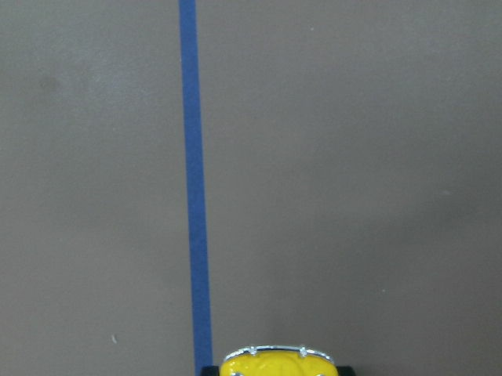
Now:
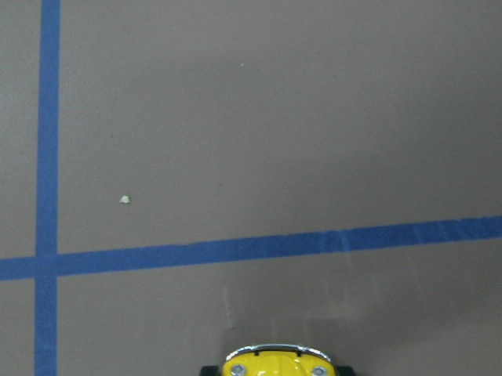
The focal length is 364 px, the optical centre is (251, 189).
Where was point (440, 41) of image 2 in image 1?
out of view
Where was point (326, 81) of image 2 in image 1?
[464, 305]
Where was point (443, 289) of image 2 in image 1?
out of view
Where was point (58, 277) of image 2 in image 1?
out of view
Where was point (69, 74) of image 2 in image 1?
[217, 287]
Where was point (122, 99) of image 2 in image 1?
[268, 315]
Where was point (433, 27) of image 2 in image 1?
out of view
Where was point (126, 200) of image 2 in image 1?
out of view
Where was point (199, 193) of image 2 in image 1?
out of view
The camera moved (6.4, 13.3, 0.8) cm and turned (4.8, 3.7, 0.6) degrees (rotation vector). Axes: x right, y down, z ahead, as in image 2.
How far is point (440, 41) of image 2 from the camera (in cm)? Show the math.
In image 1: out of view, so can't triangulate
Depth ≈ 18.9 cm
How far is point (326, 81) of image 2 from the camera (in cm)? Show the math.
In image 1: (464, 305)
Lens distortion: small
Without the rotation = (464, 305) rotated by (-4.8, -3.7, -0.6) degrees = (441, 333)
Parallax in y = 333 − 81 = 252 px
Pixels from centre = 333 − 189 = 144 px
Depth = (focal length × move down − pixels from centre × move ahead) ÷ parallax = (364 × 13.3 − 144 × 0.8) ÷ 252 = (4841.2 − 115.2) ÷ 252 = 4726 ÷ 252 = 18.8 cm
